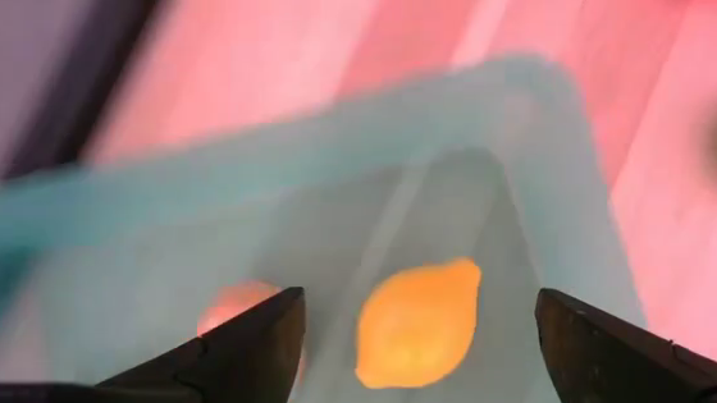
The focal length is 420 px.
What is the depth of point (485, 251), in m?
0.189
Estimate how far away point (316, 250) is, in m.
0.193
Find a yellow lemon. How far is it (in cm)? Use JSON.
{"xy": [418, 324], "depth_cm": 14.6}
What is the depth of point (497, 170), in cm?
19.3
